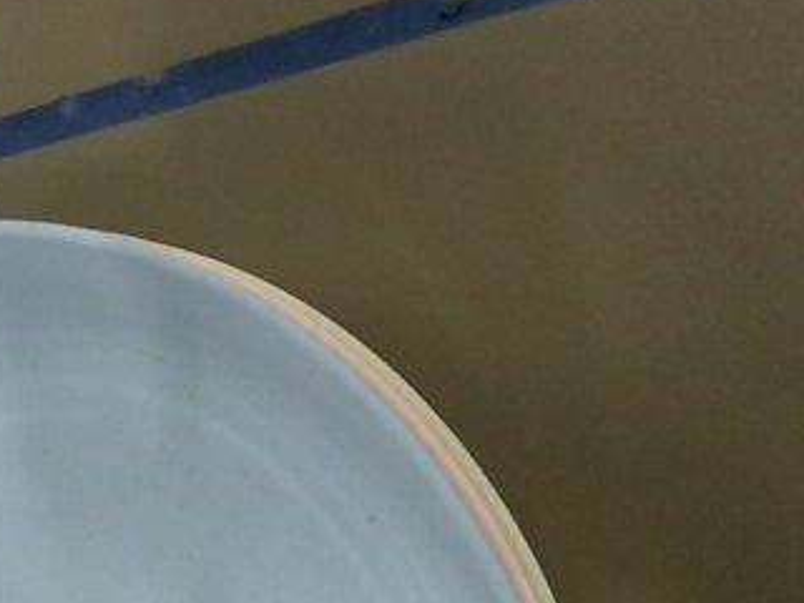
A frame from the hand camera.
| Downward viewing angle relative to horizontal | 72° |
